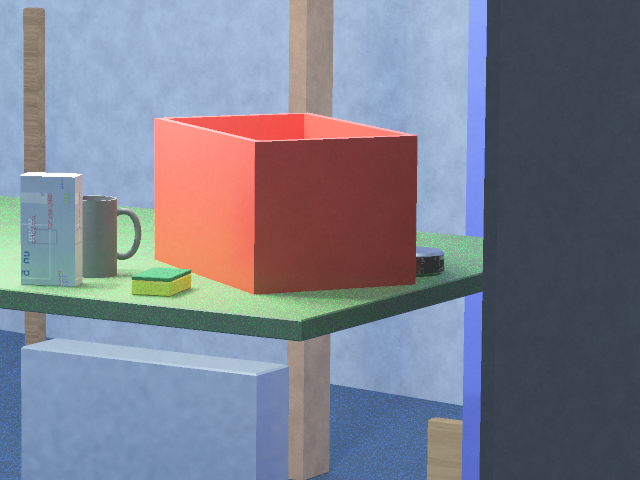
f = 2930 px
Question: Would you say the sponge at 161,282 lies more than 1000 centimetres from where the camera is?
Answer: No.

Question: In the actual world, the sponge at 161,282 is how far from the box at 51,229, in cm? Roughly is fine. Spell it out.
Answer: Twenty centimetres.

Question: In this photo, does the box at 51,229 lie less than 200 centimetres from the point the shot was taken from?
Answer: No.

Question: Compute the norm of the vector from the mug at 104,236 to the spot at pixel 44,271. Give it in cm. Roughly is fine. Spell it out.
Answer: Twelve centimetres.

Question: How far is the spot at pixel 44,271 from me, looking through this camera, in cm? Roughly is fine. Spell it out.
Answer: Four hundred twenty-six centimetres.

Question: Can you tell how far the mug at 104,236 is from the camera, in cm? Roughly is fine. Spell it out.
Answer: Four hundred thirty-four centimetres.

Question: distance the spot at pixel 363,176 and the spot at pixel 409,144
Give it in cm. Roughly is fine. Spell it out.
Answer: Nine centimetres.

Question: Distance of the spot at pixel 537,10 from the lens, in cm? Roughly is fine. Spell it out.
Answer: Three hundred eighty-five centimetres.

